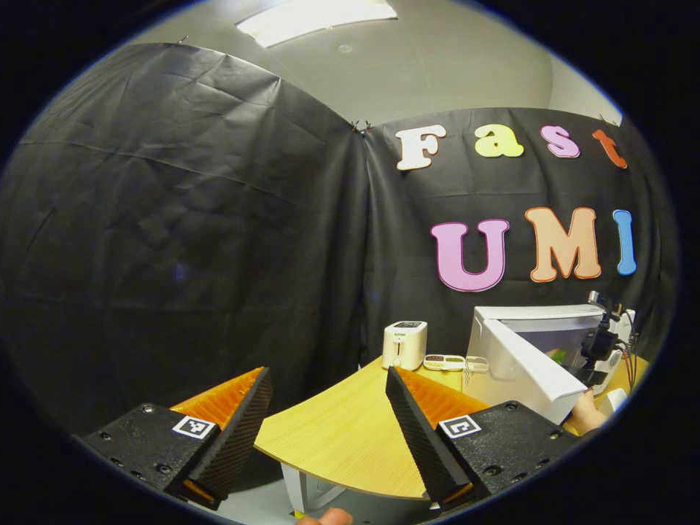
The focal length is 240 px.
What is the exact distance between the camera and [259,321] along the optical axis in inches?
21.54

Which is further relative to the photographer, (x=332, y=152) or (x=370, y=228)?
(x=370, y=228)

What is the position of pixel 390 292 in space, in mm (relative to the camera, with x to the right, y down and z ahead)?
(174, 145, 973)

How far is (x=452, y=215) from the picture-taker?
859 millimetres

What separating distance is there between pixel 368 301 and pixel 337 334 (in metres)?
0.225

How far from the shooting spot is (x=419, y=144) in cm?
99.5

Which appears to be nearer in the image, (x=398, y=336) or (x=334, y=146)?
(x=398, y=336)

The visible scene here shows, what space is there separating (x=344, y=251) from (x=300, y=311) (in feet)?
1.098

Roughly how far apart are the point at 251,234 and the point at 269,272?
0.125m

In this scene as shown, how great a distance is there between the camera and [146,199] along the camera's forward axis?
13.00 inches

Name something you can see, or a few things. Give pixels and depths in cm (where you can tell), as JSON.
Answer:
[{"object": "desk", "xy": [344, 429], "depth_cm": 33.1}, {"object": "door", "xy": [530, 368]}]

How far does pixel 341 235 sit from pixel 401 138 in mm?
726

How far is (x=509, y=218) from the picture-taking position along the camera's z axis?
0.720m

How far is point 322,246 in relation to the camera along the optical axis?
776 millimetres

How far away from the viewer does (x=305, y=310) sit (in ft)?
2.265

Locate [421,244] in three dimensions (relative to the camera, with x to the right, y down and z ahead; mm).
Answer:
(295, -84, 931)

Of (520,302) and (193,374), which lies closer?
(193,374)

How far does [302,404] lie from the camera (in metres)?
0.425
